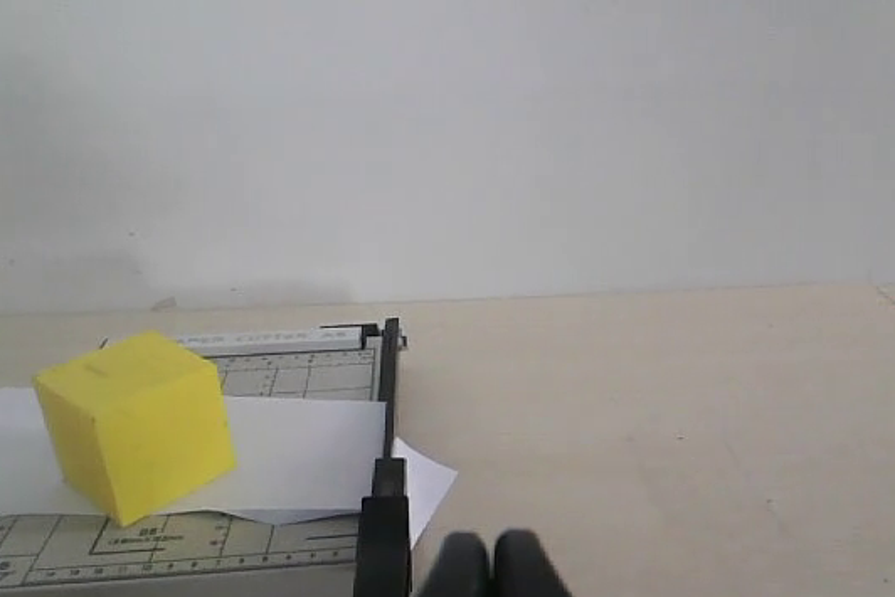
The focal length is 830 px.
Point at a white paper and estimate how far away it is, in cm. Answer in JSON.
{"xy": [307, 453], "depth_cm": 44.5}
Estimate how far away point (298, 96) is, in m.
0.62
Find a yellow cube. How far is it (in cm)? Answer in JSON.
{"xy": [135, 416], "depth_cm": 38.1}
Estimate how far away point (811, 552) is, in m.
0.43
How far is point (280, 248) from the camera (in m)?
0.68
